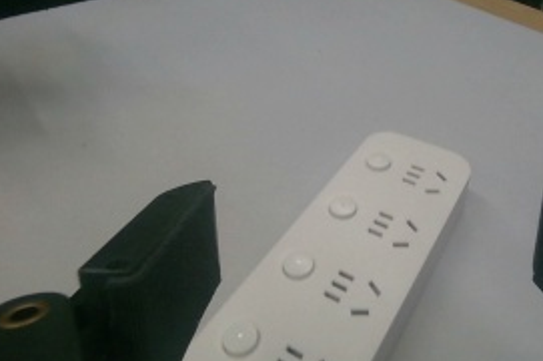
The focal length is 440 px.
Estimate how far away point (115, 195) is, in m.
0.28
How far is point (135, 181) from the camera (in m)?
0.29
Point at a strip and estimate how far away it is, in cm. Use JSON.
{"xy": [345, 269], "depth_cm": 20.2}
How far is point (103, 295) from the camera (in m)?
0.06
